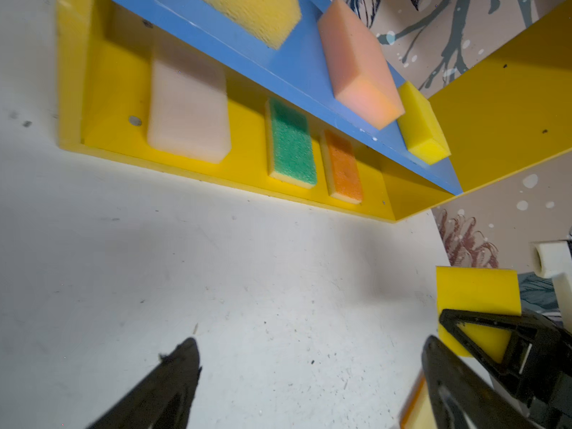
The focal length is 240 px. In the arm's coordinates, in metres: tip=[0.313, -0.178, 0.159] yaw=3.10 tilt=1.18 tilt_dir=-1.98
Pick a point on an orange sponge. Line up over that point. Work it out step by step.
Orange sponge: pixel (343, 179)
Where the gripper would land: (179, 362)
Offset right in the picture ~ 0.173 m
Offset up in the picture ~ 0.239 m
Picture right, in the arm's axes = (cos(yaw), sin(yaw)) = (cos(3.10), sin(3.10)) = (-0.999, 0.042)
Picture up, in the arm's axes = (-sin(yaw), cos(yaw)) = (-0.042, -0.999)
Move = offset right * picture right + offset up * picture up = 0.173 * (-0.999, 0.042) + 0.239 * (-0.042, -0.999) = (-0.183, -0.231) m
Target = tip + move = (0.313, -0.178) + (-0.183, -0.231) = (0.130, -0.409) m
Length of the move = sqrt((-0.183)**2 + (-0.231)**2) = 0.295 m
Lined up before the move (within 0.02 m)? 0.295 >= 0.02, so no
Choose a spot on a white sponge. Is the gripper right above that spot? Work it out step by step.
White sponge: pixel (188, 130)
Where the gripper would land: (179, 362)
Offset right in the picture ~ -0.053 m, after correcting for the viewing angle (in raw pixels, the point is right of the landing spot)
Offset up in the picture ~ 0.171 m
Picture right, in the arm's axes = (cos(yaw), sin(yaw)) = (cos(3.10), sin(3.10)) = (-0.999, 0.042)
Picture up, in the arm's axes = (-sin(yaw), cos(yaw)) = (-0.042, -0.999)
Move = offset right * picture right + offset up * picture up = -0.053 * (-0.999, 0.042) + 0.171 * (-0.042, -0.999) = (0.046, -0.173) m
Target = tip + move = (0.313, -0.178) + (0.046, -0.173) = (0.359, -0.351) m
Length of the move = sqrt(0.046**2 + (-0.173)**2) = 0.179 m
Lined up (within 0.02 m)? 0.179 >= 0.02, so no
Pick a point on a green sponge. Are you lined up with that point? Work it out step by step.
Green sponge: pixel (290, 151)
Where the gripper would land: (179, 362)
Offset right in the picture ~ 0.068 m
Offset up in the picture ~ 0.229 m
Picture right, in the arm's axes = (cos(yaw), sin(yaw)) = (cos(3.10), sin(3.10)) = (-0.999, 0.042)
Picture up, in the arm's axes = (-sin(yaw), cos(yaw)) = (-0.042, -0.999)
Move = offset right * picture right + offset up * picture up = 0.068 * (-0.999, 0.042) + 0.229 * (-0.042, -0.999) = (-0.078, -0.226) m
Target = tip + move = (0.313, -0.178) + (-0.078, -0.226) = (0.235, -0.404) m
Length of the move = sqrt((-0.078)**2 + (-0.226)**2) = 0.239 m
Lined up (within 0.02 m)? 0.239 >= 0.02, so no
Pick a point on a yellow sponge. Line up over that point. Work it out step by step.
Yellow sponge: pixel (419, 126)
Where the gripper would land: (179, 362)
Offset right in the picture ~ 0.156 m
Offset up in the picture ~ 0.225 m
Picture right, in the arm's axes = (cos(yaw), sin(yaw)) = (cos(3.10), sin(3.10)) = (-0.999, 0.042)
Picture up, in the arm's axes = (-sin(yaw), cos(yaw)) = (-0.042, -0.999)
Move = offset right * picture right + offset up * picture up = 0.156 * (-0.999, 0.042) + 0.225 * (-0.042, -0.999) = (-0.165, -0.218) m
Target = tip + move = (0.313, -0.178) + (-0.165, -0.218) = (0.148, -0.396) m
Length of the move = sqrt((-0.165)**2 + (-0.218)**2) = 0.273 m
Lined up before the move (within 0.02 m)? 0.273 >= 0.02, so no
